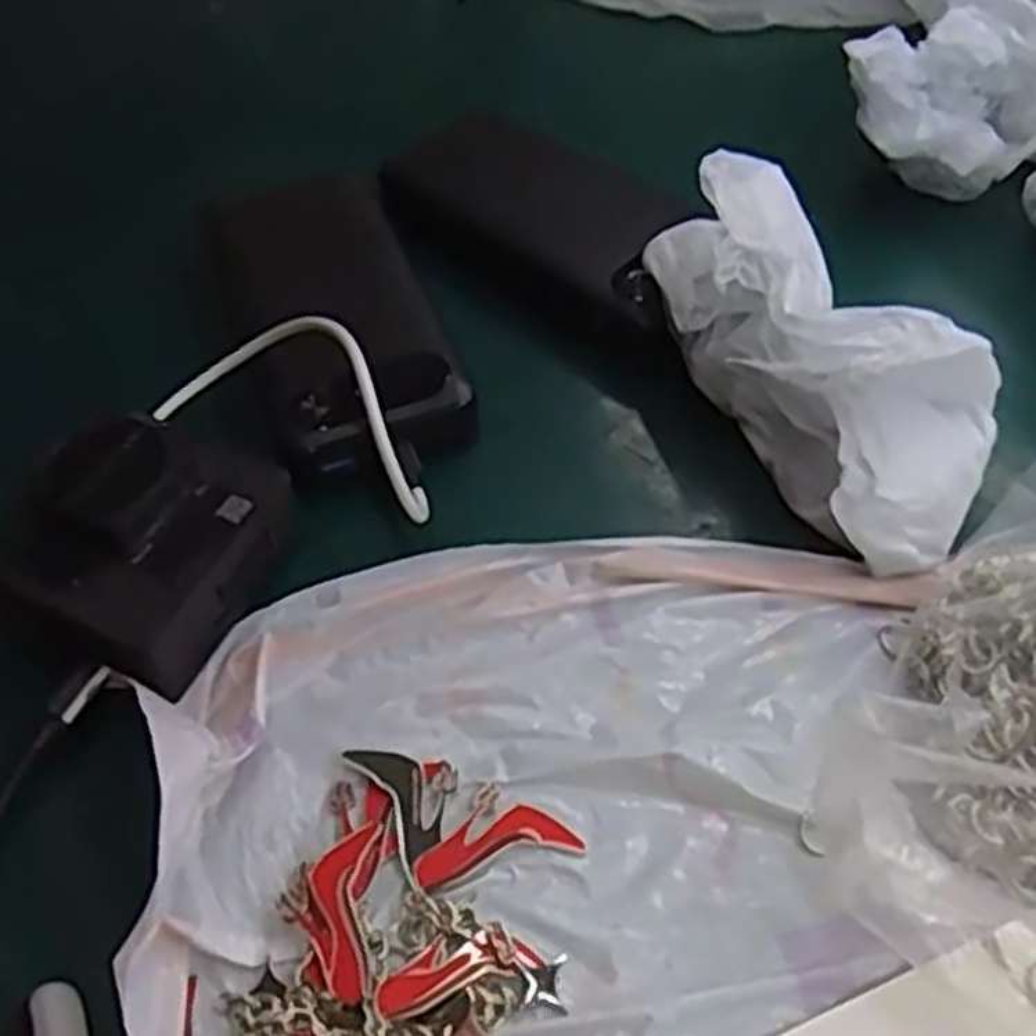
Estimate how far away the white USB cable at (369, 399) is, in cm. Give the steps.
Opposite edges: (155, 408), (431, 517)
True span: about 9.9 cm
Apparent span = sqrt((431 - 155)^2 + (517 - 408)^2) = 297 px
Focal length: about 1090 px
Distance = focal length * true span / apparent span = 1090 * 9.9 / 297 = 36.3 cm
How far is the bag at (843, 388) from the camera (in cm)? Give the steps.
Opposite edges: (654, 238), (971, 505)
True span: about 13.8 cm
Apparent span = sqrt((971 - 654)^2 + (505 - 238)^2) = 414 px
Distance = focal length * true span / apparent span = 1090 * 13.8 / 414 = 36.3 cm
